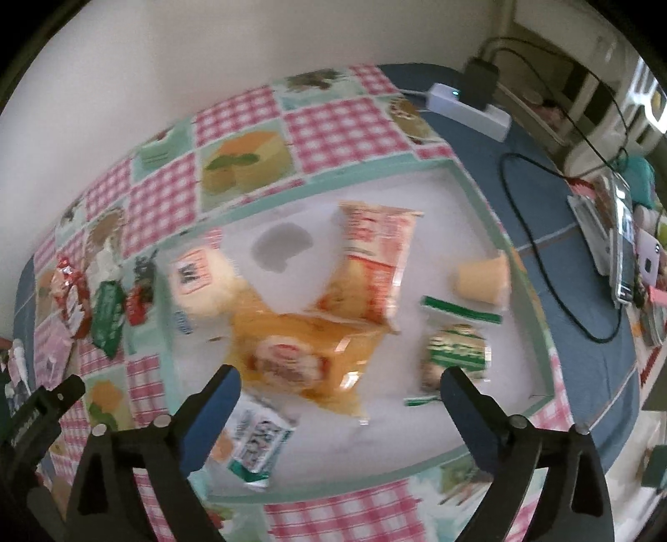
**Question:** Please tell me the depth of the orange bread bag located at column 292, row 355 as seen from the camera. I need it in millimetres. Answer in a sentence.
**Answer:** The camera's distance to the orange bread bag located at column 292, row 355 comes out to 143 millimeters.

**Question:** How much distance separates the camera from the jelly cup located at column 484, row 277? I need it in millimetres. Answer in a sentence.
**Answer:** The camera sees the jelly cup located at column 484, row 277 at a depth of 161 millimeters.

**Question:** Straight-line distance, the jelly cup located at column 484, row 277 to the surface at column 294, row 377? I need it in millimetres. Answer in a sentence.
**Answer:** From the jelly cup located at column 484, row 277 to the surface at column 294, row 377 it is 144 millimeters.

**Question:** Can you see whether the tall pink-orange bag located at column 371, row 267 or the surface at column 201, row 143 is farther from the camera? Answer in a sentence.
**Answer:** Of the tall pink-orange bag located at column 371, row 267 and the surface at column 201, row 143, the one with the larger depth is the surface at column 201, row 143.

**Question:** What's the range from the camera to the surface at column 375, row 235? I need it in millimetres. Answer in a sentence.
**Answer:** Measured from the camera, the surface at column 375, row 235 is 169 millimeters away.

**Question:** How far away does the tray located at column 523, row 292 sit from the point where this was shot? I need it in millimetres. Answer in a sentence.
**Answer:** In camera coordinates, the tray located at column 523, row 292 has a depth of 165 millimeters.

